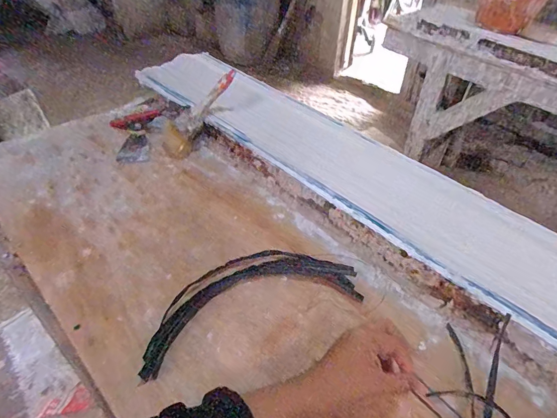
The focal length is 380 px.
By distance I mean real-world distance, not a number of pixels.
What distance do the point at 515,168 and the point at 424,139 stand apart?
1009mm

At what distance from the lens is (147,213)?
628 mm

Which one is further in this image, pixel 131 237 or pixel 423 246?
pixel 131 237

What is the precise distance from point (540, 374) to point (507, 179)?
204.6 cm

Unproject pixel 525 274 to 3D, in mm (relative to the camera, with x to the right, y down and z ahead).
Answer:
(322, 86, 492)

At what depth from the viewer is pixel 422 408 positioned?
1.375 feet

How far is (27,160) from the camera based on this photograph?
695mm

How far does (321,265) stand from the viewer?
557 millimetres

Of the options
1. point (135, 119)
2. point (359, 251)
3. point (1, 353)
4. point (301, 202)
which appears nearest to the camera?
point (359, 251)

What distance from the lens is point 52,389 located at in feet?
3.841

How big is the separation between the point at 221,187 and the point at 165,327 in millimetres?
290

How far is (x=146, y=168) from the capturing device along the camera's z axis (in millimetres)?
716

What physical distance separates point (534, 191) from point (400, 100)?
105.0 cm

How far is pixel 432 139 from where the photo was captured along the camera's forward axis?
1499 millimetres

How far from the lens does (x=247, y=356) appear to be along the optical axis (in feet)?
1.495

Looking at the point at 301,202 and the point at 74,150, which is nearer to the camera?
the point at 301,202

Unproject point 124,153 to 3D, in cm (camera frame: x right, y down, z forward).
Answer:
(-30.4, -10.9, 74.3)

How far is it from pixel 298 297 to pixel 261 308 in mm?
53

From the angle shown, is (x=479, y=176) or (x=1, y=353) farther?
(x=479, y=176)

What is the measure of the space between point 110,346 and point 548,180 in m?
2.361

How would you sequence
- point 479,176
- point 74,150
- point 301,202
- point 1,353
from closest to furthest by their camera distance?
1. point 301,202
2. point 74,150
3. point 1,353
4. point 479,176

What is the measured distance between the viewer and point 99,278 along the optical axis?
0.528 meters

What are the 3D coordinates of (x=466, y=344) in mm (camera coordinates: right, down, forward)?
(238, 172, 477)
